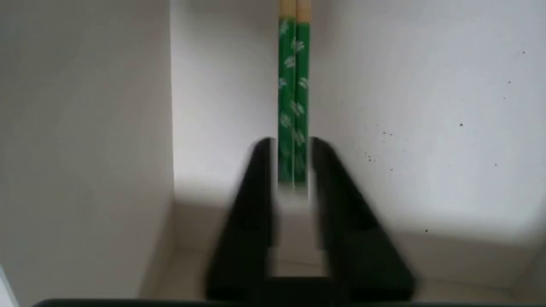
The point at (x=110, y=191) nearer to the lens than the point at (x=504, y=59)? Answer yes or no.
Yes
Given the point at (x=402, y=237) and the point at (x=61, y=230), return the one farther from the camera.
The point at (x=402, y=237)
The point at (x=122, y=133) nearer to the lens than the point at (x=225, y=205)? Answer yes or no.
Yes
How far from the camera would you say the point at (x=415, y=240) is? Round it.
Roughly 24 cm
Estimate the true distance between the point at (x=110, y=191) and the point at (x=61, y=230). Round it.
Roughly 4 cm
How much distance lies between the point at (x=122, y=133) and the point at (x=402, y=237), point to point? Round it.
Roughly 23 cm
